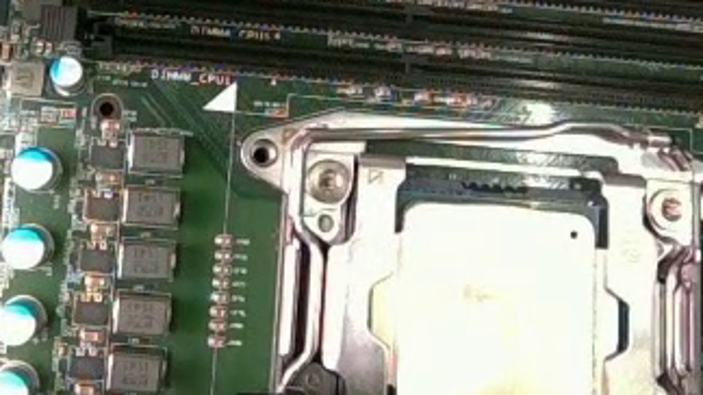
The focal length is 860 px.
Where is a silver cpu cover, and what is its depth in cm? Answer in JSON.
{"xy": [491, 281], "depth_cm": 16.4}
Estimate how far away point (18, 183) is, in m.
0.163
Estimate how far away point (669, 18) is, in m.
0.181
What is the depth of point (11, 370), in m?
0.160
